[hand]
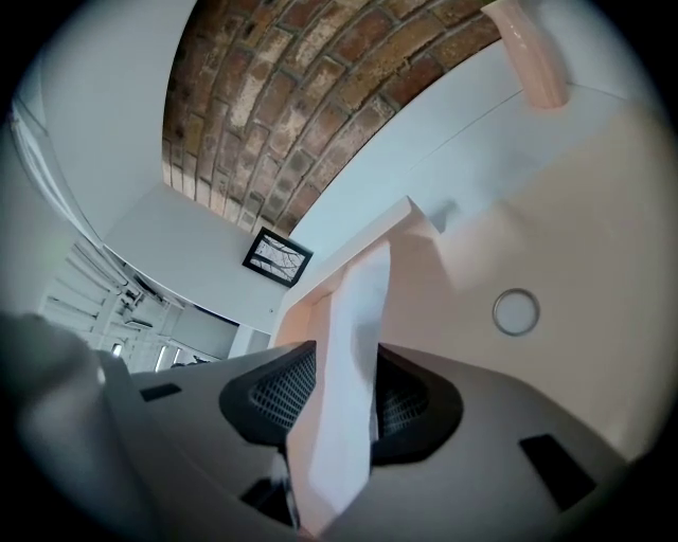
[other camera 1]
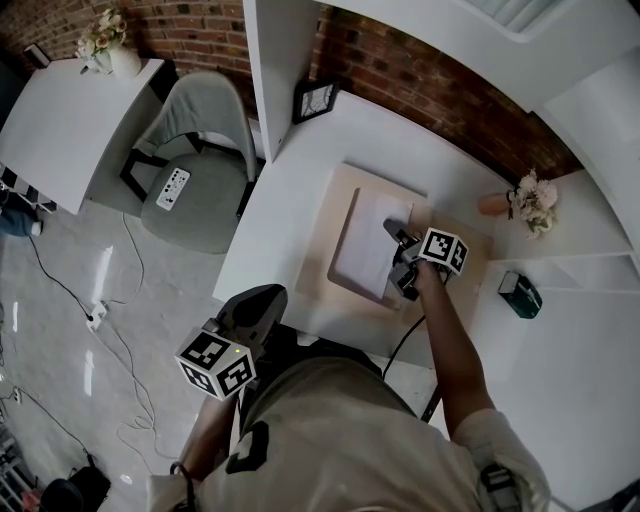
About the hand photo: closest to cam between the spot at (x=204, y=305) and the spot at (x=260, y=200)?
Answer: spot at (x=204, y=305)
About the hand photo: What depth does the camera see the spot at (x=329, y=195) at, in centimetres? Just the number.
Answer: 30.8
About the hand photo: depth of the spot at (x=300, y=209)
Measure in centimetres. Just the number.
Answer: 43.2
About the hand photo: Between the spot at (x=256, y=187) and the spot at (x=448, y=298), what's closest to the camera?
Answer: spot at (x=448, y=298)
